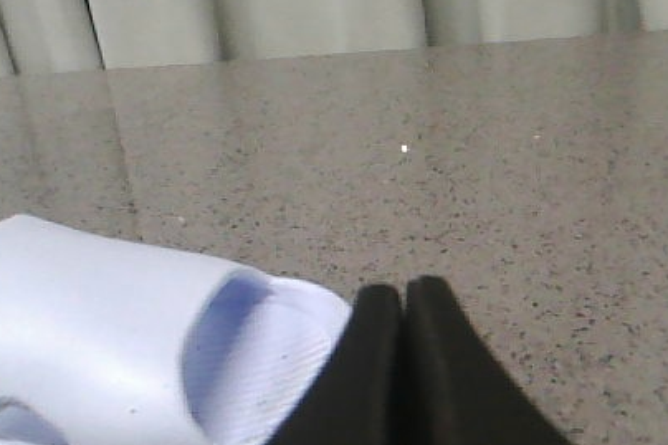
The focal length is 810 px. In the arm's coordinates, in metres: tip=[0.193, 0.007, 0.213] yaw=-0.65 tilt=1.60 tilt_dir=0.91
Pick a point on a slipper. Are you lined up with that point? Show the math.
Slipper: pixel (73, 382)
Where the gripper would land if lowered straight down: below the picture
Error right in the picture ≈ -0.093 m
Error up in the picture ≈ 0.081 m
Picture right, in the arm's axes = (cos(yaw), sin(yaw)) = (cos(-0.65), sin(-0.65)) = (0.796, -0.605)
Picture up, in the arm's axes = (-sin(yaw), cos(yaw)) = (0.605, 0.796)
Move = error right * picture right + error up * picture up = -0.093 * (0.796, -0.605) + 0.081 * (0.605, 0.796) = (-0.025, 0.121) m
New position = tip + move = (0.193, 0.007) + (-0.025, 0.121) = (0.168, 0.128) m
Distance to move = sqrt((-0.025)^2 + 0.121^2) = 0.124 m
Lined up (within 0.02 m)? 0.124 >= 0.02, so no
